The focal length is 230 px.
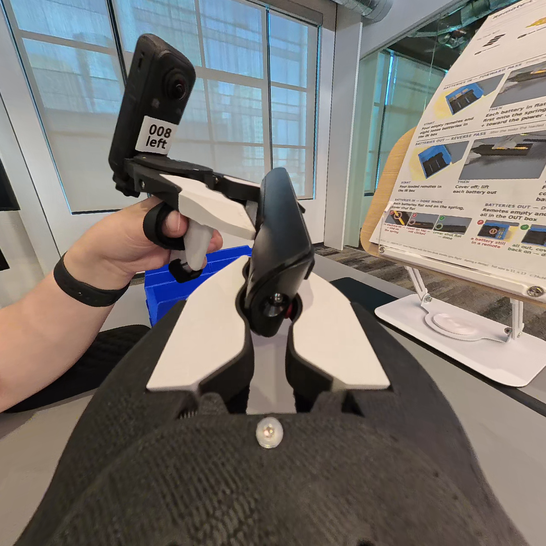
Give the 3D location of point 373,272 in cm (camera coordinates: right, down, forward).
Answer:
(117.5, -1.2, 268.4)

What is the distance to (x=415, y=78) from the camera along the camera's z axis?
381.4 cm

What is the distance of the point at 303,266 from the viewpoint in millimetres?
79

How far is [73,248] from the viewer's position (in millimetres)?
216

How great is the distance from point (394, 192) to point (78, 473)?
1.608ft

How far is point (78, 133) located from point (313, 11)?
9.644 ft

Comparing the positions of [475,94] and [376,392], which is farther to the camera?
[475,94]

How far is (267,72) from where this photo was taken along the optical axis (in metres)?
2.723

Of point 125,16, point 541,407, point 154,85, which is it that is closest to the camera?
point 154,85

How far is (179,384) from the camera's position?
0.210 feet

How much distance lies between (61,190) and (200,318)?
2.932m

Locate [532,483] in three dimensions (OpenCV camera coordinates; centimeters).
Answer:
(23.2, 18.8, 20.5)

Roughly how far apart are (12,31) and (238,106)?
1854 millimetres

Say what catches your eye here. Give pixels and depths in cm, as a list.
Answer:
- white stand [473, 340]: 37.4 cm

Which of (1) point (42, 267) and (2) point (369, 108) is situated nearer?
(1) point (42, 267)

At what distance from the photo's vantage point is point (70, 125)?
2071 millimetres

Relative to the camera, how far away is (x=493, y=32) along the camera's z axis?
1.198 feet

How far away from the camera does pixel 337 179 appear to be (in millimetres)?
3357
